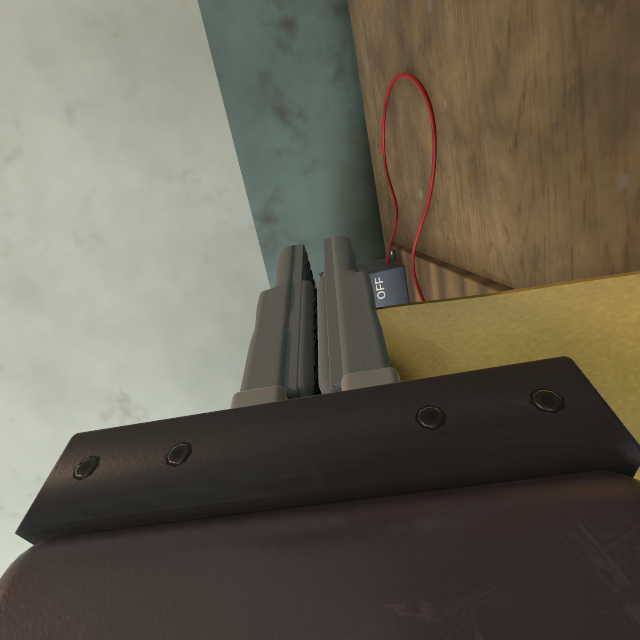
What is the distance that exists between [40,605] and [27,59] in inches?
30.80

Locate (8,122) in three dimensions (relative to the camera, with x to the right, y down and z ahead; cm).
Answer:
(-48.6, -30.8, 58.8)

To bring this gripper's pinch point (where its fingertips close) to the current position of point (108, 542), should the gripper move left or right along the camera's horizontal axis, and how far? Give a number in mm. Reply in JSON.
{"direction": "left", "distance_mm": 32}

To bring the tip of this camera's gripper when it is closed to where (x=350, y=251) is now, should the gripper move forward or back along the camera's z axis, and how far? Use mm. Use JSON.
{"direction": "back", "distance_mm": 21}

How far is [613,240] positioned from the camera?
0.183 m

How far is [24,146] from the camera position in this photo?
600 mm

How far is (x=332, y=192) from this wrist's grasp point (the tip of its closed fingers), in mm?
542

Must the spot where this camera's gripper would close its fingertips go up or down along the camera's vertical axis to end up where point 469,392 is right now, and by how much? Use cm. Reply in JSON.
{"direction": "down", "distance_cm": 3.2}

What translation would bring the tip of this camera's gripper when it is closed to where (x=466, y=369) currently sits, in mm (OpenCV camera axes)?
(63, 41, 10)

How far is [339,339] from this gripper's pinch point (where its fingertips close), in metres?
0.062

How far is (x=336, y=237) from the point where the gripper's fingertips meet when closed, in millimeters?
17

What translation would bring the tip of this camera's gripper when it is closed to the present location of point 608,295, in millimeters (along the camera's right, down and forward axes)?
(89, 12, -36)

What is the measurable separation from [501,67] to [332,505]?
0.287 metres

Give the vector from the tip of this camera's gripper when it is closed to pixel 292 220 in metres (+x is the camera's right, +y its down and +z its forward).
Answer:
(-0.049, -0.156, 0.511)

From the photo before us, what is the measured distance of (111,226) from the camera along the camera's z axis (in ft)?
2.115

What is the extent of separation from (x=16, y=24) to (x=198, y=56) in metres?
0.261

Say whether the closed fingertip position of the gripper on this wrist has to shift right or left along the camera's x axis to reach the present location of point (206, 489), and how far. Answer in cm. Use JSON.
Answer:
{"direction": "left", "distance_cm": 1.8}

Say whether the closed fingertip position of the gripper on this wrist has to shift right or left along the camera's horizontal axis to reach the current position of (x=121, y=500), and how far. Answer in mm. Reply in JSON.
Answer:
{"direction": "left", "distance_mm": 32}

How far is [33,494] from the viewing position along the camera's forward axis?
0.789 m

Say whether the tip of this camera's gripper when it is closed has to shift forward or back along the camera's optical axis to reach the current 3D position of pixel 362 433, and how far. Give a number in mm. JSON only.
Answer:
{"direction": "back", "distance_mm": 91}
